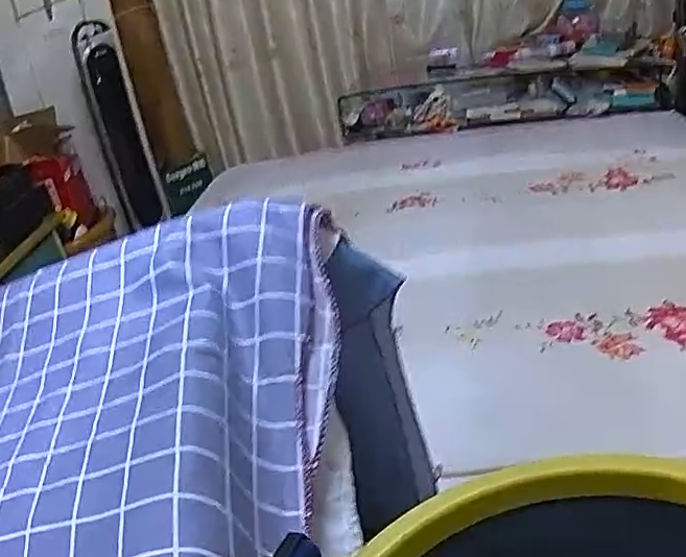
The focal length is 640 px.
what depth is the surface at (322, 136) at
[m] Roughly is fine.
Approx. 2.85 meters.

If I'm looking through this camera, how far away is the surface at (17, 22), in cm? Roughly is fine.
Approx. 220 centimeters.

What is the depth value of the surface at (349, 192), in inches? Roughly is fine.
Approx. 80 inches.

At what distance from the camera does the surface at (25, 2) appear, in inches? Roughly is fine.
Approx. 86 inches.

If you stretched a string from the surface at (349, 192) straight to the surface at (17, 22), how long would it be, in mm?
Approx. 1582 millimeters.

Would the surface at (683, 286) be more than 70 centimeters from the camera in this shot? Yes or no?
Yes.

